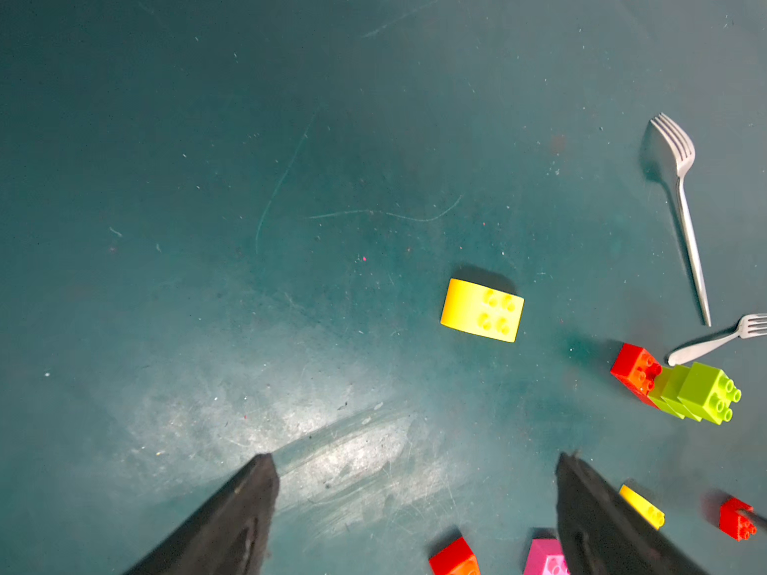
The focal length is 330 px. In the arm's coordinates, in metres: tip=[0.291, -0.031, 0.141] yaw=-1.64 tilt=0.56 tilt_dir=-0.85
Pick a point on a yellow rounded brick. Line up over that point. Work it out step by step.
Yellow rounded brick: at (482, 309)
Spot straight below the gripper: (337, 355)
Gap right in the image: about 0.096 m
Gap up in the image: about 0.026 m
Image right, in the arm's axes = (cos(yaw), sin(yaw)) = (cos(-1.64), sin(-1.64)) = (-0.069, -0.998)
Image up, in the arm's axes = (-sin(yaw), cos(yaw)) = (0.998, -0.069)
Move = gap right * image right + gap up * image up = 0.096 * (-0.069, -0.998) + 0.026 * (0.998, -0.069) = (0.019, -0.098) m
Goal = tip + move = (0.291, -0.031) + (0.019, -0.098) = (0.310, -0.129) m
Length of the move = sqrt(0.019^2 + (-0.098)^2) = 0.100 m
Already lined up (within 0.02 m)? 0.100 >= 0.02, so no
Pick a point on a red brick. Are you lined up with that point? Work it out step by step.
Red brick: at (635, 369)
Spot straight below the gripper: (337, 355)
Gap right in the image: about 0.264 m
Gap up in the image: about -0.036 m
Image right, in the arm's axes = (cos(yaw), sin(yaw)) = (cos(-1.64), sin(-1.64)) = (-0.069, -0.998)
Image up, in the arm's axes = (-sin(yaw), cos(yaw)) = (0.998, -0.069)
Move = gap right * image right + gap up * image up = 0.264 * (-0.069, -0.998) + (-0.036) * (0.998, -0.069) = (-0.054, -0.261) m
Goal = tip + move = (0.291, -0.031) + (-0.054, -0.261) = (0.237, -0.292) m
Length of the move = sqrt((-0.054)^2 + (-0.261)^2) = 0.267 m
Lined up (within 0.02 m)? 0.267 >= 0.02, so no
